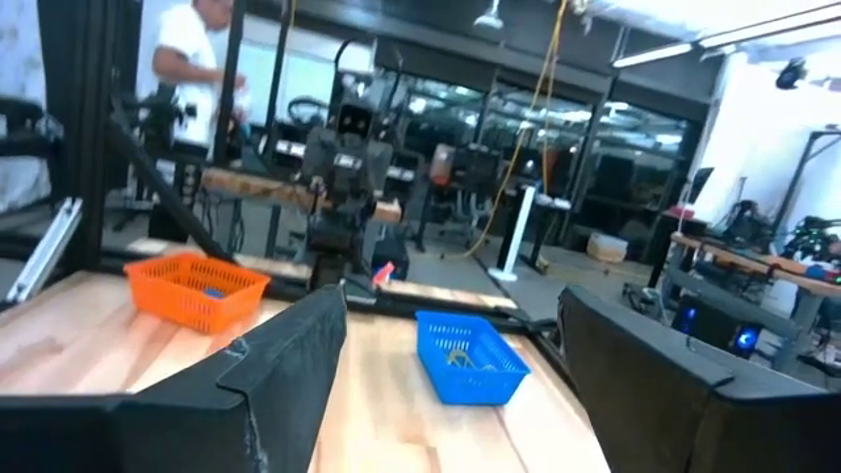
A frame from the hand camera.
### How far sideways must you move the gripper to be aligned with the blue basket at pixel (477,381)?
58 millimeters to the right

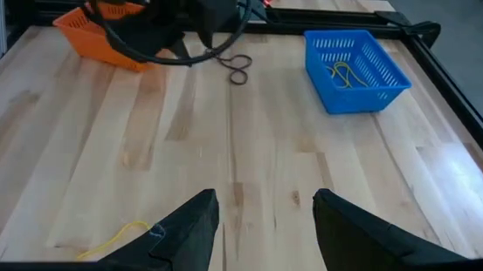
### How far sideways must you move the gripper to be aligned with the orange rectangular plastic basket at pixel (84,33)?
250 millimeters to the left

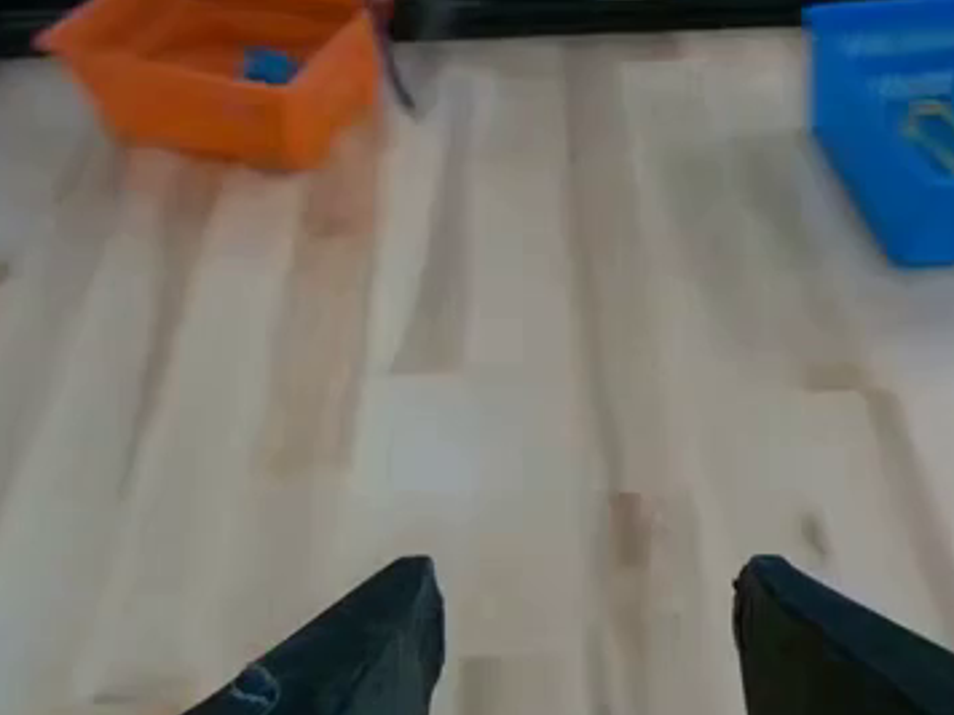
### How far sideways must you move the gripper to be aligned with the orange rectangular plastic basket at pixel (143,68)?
197 millimeters to the left

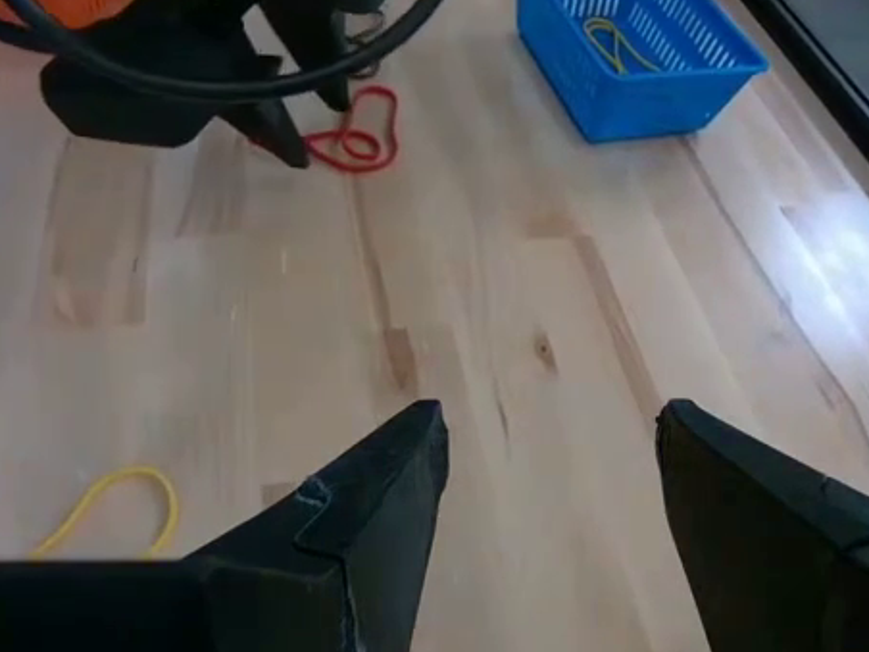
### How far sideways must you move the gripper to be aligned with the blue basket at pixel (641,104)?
69 millimeters to the right

